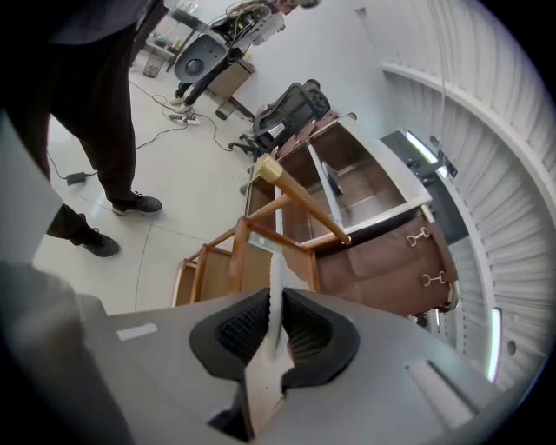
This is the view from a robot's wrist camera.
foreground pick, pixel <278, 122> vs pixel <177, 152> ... pixel <177, 152>
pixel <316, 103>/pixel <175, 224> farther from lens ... pixel <316, 103>
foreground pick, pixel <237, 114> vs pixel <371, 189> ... pixel <371, 189>
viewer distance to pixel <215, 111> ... 54 inches
